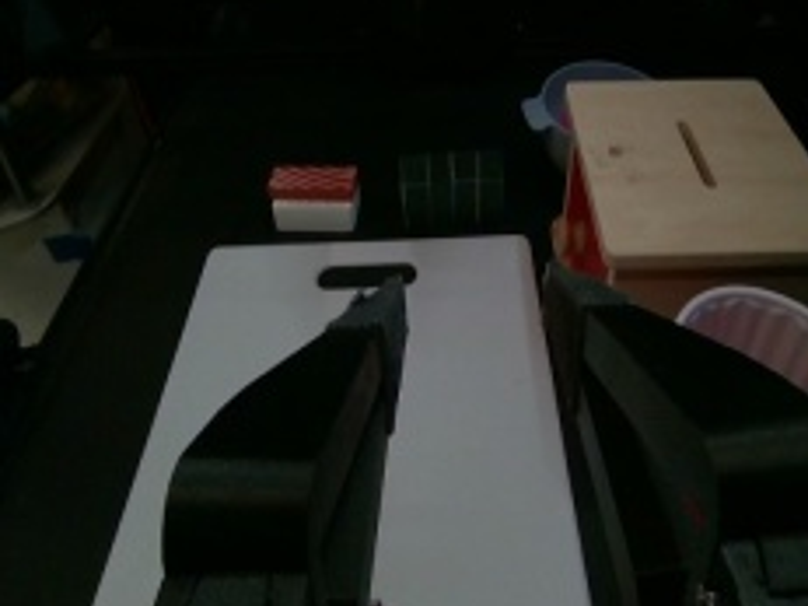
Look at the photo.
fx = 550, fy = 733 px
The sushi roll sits 47 centimeters from the camera.
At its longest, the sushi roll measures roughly 9 centimeters.
